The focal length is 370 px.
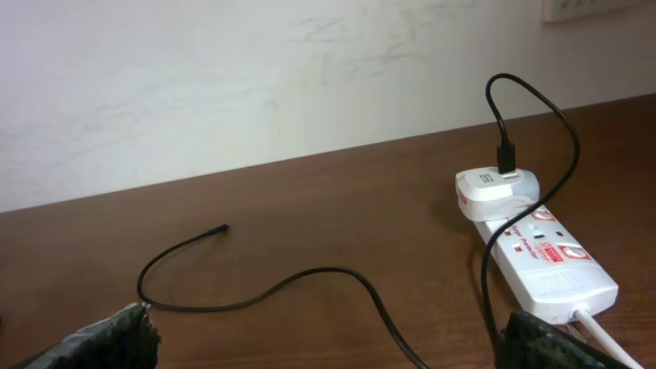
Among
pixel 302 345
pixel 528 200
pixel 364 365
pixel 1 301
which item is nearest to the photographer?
pixel 364 365

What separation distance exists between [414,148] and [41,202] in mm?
675

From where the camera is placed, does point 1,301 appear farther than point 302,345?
Yes

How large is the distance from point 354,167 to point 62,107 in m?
0.476

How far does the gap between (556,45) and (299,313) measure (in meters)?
0.541

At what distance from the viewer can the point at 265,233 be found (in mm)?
451

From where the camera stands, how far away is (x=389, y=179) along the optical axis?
0.506m

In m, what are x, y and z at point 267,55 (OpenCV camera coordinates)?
(-0.090, -0.193, 0.554)

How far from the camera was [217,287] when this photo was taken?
378mm

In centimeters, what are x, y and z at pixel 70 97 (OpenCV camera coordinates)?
(-40.6, -13.8, 58.2)

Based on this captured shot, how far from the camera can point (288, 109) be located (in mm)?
595

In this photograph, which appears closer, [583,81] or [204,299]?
[204,299]

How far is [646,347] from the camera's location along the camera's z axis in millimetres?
240

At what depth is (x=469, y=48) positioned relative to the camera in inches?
21.73

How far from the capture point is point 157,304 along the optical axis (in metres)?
0.371

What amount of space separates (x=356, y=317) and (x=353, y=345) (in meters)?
0.028

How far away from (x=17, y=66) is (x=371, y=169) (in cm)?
55.8

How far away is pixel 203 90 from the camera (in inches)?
22.78

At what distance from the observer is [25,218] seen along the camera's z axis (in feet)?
2.075

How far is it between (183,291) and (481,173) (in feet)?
1.073

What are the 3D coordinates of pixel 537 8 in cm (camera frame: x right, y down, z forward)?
(30.1, -25.3, 52.6)

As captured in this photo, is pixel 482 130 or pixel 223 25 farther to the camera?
pixel 482 130

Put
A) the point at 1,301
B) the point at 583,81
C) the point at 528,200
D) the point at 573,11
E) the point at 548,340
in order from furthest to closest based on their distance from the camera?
the point at 583,81, the point at 573,11, the point at 1,301, the point at 528,200, the point at 548,340
